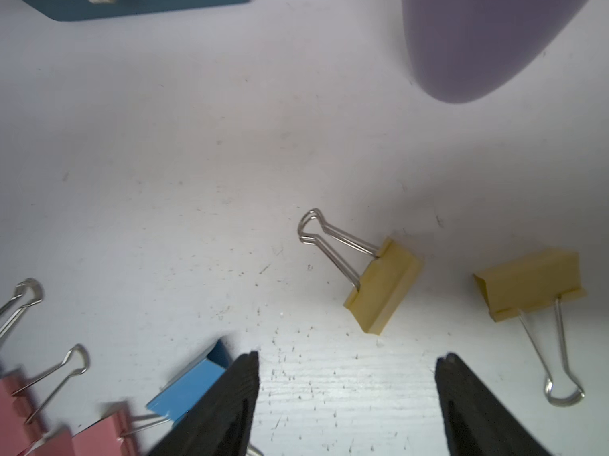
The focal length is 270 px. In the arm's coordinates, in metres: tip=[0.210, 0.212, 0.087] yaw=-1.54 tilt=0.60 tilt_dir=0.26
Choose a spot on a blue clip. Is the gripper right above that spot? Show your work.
Blue clip: at (182, 393)
Going straight down, the gripper lands at: (363, 318)
Error right in the picture ≈ -0.115 m
Error up in the picture ≈ -0.047 m
Picture right, in the arm's axes = (cos(yaw), sin(yaw)) = (cos(-1.54), sin(-1.54)) = (0.031, -1.000)
Picture up, in the arm's axes = (-sin(yaw), cos(yaw)) = (1.000, 0.031)
Move = error right * picture right + error up * picture up = -0.115 * (0.031, -1.000) + (-0.047) * (1.000, 0.031) = (-0.051, 0.114) m
Target = tip + move = (0.210, 0.212) + (-0.051, 0.114) = (0.159, 0.326) m
Distance to move = sqrt((-0.051)^2 + 0.114^2) = 0.125 m
Lined up (within 0.02 m)? 0.125 >= 0.02, so no
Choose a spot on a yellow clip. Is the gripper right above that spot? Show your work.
Yellow clip: at (380, 289)
Going straight down, the gripper lands at: (363, 318)
Error right in the picture ≈ 0.010 m
Error up in the picture ≈ 0.016 m
Picture right, in the arm's axes = (cos(yaw), sin(yaw)) = (cos(-1.54), sin(-1.54)) = (0.031, -1.000)
Picture up, in the arm's axes = (-sin(yaw), cos(yaw)) = (1.000, 0.031)
Move = error right * picture right + error up * picture up = 0.010 * (0.031, -1.000) + 0.016 * (1.000, 0.031) = (0.016, -0.010) m
Target = tip + move = (0.210, 0.212) + (0.016, -0.010) = (0.226, 0.202) m
Distance to move = sqrt(0.016^2 + (-0.010)^2) = 0.019 m
Lined up (within 0.02 m)? 0.019 < 0.02, so yes
